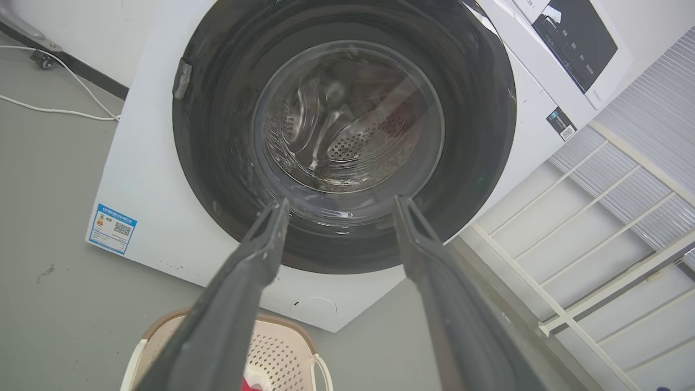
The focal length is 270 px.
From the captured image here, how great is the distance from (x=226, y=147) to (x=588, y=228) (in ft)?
6.93

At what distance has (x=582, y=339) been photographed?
1.64 m

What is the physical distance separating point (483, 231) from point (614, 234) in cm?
73.1

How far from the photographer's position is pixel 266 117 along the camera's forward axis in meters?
0.42

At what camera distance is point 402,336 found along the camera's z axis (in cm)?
91.0

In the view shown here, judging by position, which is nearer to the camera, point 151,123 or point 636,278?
point 151,123

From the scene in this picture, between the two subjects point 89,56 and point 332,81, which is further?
point 89,56

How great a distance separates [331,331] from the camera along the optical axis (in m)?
0.71

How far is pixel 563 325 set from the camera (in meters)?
1.69

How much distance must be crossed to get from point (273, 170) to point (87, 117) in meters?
0.73

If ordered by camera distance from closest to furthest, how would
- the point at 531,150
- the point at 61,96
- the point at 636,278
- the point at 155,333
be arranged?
the point at 155,333 → the point at 531,150 → the point at 61,96 → the point at 636,278

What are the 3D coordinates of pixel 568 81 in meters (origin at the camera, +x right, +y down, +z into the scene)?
(0.353, -0.169, 0.402)

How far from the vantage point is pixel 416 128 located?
450 mm

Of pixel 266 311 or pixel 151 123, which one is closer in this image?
pixel 151 123

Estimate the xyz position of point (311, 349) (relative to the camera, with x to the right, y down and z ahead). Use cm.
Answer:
(-6.4, 31.2, 50.7)

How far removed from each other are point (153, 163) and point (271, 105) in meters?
0.21

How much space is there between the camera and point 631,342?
58.95 inches

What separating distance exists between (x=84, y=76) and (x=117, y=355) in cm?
94.8

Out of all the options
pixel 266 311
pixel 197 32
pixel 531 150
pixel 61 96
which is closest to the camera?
pixel 197 32

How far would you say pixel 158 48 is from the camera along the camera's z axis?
0.34 m

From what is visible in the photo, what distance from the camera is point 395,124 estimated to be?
18.12 inches

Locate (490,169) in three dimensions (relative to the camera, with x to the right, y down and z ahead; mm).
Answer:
(231, -29, 417)

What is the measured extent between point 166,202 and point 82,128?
0.55 m
